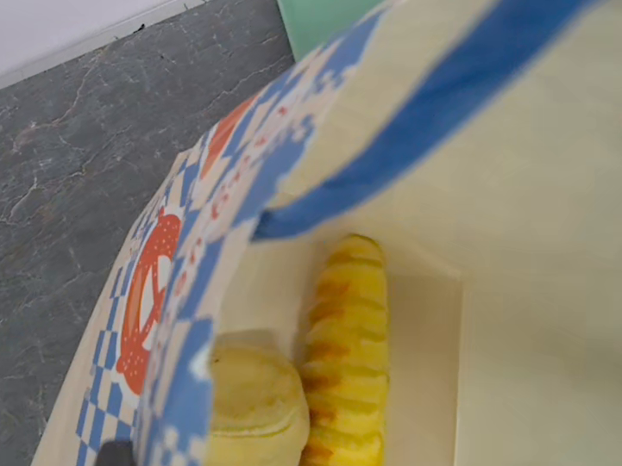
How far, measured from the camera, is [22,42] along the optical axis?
52.6 centimetres

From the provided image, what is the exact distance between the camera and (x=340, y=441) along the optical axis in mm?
267

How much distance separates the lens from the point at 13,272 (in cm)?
44.8

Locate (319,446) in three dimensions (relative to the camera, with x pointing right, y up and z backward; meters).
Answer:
(-0.001, -0.081, -0.267)

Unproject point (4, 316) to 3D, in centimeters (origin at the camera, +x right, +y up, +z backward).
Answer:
(-24.4, -6.7, -43.5)

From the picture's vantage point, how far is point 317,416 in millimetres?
267

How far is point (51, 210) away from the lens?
46.8 cm

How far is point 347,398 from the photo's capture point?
0.875 feet

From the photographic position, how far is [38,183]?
0.479 meters

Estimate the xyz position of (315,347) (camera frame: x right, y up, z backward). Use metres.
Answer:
(-0.001, -0.044, -0.269)

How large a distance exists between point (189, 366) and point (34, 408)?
0.402 meters

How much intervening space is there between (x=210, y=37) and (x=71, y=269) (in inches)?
9.19

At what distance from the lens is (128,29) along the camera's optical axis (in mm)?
535

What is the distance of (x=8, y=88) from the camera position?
1.720 ft
